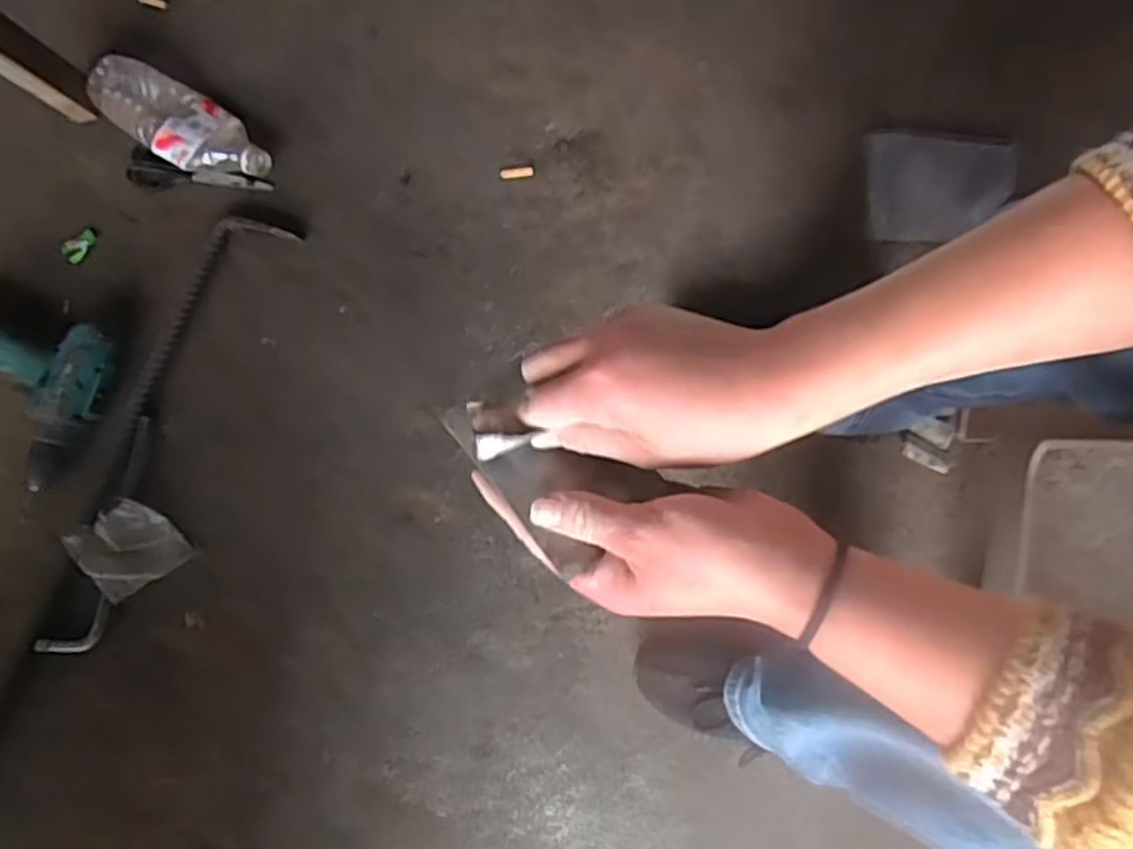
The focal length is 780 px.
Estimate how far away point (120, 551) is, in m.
0.769
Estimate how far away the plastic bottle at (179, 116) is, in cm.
85.4
